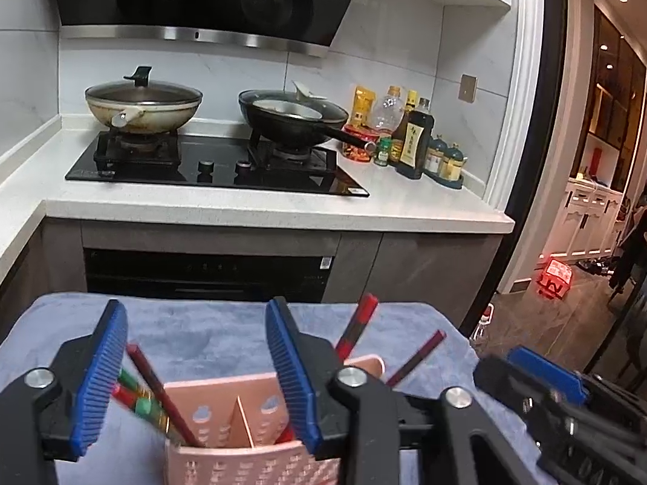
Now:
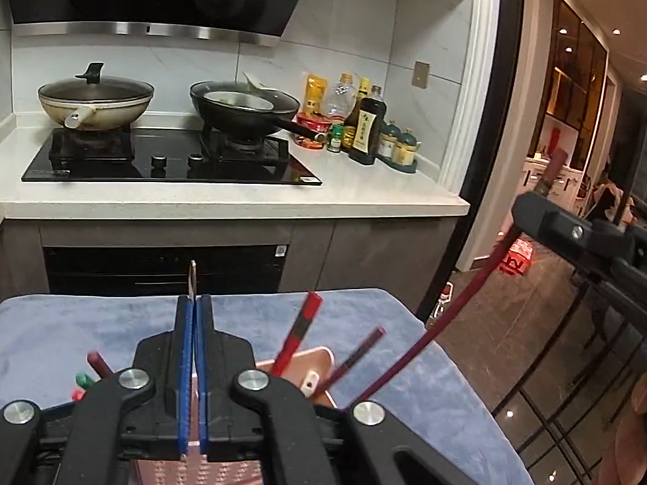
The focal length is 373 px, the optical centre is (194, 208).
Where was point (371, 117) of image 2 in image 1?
[419, 130]
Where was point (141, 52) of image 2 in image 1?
[189, 58]
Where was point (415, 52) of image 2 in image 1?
[461, 65]
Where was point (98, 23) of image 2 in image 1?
[146, 27]
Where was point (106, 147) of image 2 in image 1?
[152, 151]
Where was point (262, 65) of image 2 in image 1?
[310, 75]
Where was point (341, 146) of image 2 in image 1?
[388, 160]
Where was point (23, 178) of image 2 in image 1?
[67, 176]
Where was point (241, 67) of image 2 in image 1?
[289, 76]
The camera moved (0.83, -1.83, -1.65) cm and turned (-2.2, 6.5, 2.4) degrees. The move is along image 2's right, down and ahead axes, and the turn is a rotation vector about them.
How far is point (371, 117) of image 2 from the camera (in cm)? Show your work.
In image 1: (419, 130)
Lens distortion: too large to triangulate
Estimated depth ≈ 108.5 cm
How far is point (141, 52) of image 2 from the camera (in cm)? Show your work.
In image 1: (189, 58)
Lens distortion: too large to triangulate
Estimated depth ≈ 116.2 cm
